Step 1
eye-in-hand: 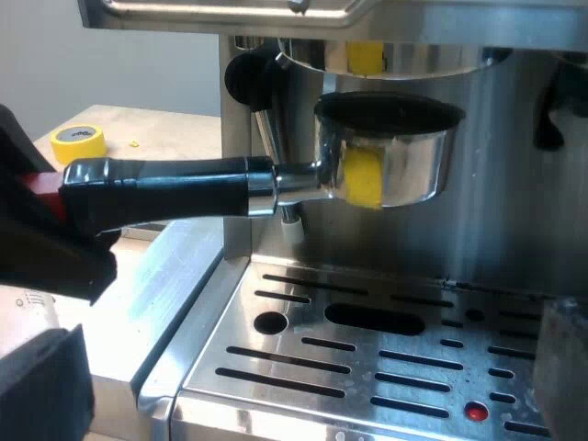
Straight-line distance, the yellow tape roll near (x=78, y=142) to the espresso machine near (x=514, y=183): 46 cm.
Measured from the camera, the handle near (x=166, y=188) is 23 cm away.
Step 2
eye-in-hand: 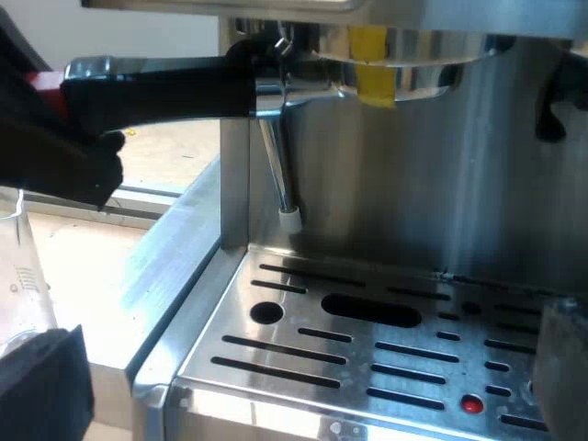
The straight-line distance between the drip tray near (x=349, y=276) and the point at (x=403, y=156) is 8 cm.
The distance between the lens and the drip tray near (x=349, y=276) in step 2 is 35 cm.
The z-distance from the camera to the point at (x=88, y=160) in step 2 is 22 cm.
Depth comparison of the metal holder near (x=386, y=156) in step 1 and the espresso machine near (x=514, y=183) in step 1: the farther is the espresso machine.
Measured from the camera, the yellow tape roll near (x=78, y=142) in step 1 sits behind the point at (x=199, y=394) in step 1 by 32 cm.
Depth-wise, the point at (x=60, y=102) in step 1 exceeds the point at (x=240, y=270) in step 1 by 42 cm.
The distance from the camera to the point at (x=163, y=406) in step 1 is 27 cm.
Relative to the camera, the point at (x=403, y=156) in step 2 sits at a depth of 31 cm.
